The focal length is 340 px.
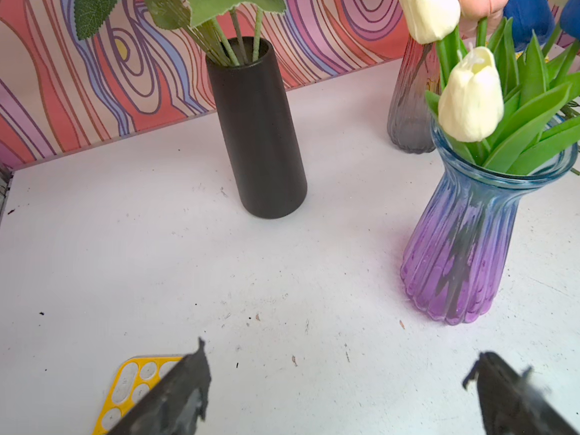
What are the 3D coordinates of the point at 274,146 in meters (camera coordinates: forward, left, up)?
(0.397, 0.015, 0.080)

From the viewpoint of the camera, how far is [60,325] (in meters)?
0.44

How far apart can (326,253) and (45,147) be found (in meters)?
0.54

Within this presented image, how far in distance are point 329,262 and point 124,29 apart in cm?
48.3

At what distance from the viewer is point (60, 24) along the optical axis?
1.756 ft

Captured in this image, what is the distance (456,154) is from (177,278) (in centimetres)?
36.3

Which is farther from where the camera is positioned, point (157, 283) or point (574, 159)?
point (157, 283)

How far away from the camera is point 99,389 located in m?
0.39

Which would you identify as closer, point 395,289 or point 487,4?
point 487,4

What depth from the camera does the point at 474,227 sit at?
0.26 metres

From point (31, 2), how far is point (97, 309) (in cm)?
41.4

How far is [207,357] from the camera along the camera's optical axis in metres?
0.39

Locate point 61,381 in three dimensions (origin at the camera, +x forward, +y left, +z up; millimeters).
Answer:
(400, 229, -155)

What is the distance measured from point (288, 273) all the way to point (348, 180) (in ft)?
0.55

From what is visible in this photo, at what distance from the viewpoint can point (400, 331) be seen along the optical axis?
365 millimetres

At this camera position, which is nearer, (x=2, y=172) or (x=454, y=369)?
(x=454, y=369)

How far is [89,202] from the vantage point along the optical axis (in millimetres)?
554

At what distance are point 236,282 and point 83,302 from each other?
0.18 metres

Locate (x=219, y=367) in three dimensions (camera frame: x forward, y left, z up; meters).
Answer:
(0.379, 0.068, -0.144)

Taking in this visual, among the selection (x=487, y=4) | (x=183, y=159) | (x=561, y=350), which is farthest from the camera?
(x=183, y=159)

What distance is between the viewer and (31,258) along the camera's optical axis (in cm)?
50.9

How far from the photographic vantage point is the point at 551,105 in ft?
0.50

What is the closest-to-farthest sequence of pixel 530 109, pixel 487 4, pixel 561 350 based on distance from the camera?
pixel 530 109
pixel 487 4
pixel 561 350
